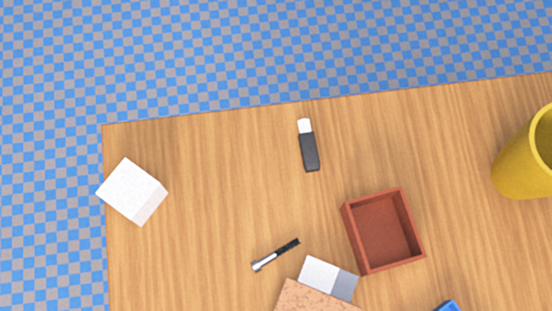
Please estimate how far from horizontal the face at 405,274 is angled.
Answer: Approx. 0°
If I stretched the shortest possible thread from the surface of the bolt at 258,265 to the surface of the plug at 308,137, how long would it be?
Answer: Approx. 6.7 cm
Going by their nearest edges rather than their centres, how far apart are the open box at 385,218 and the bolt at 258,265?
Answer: Approx. 4.8 cm
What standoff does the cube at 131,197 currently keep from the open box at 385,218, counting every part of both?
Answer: Approx. 17.4 cm
